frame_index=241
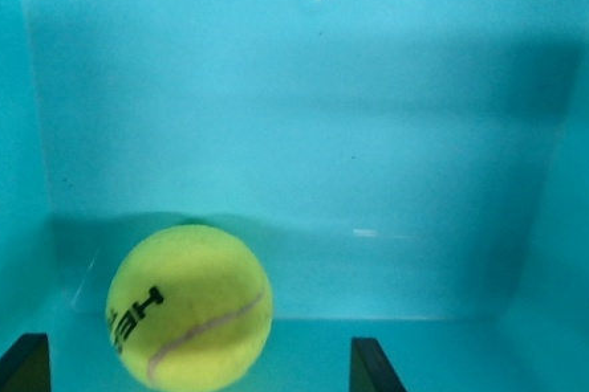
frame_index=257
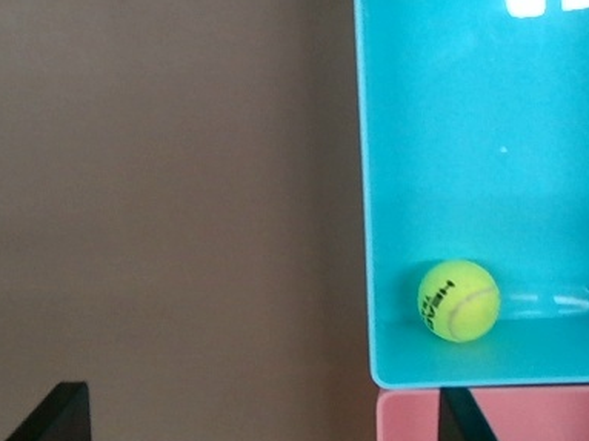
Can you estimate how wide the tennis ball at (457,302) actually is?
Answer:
6.7 cm
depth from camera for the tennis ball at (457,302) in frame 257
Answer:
47.2 cm
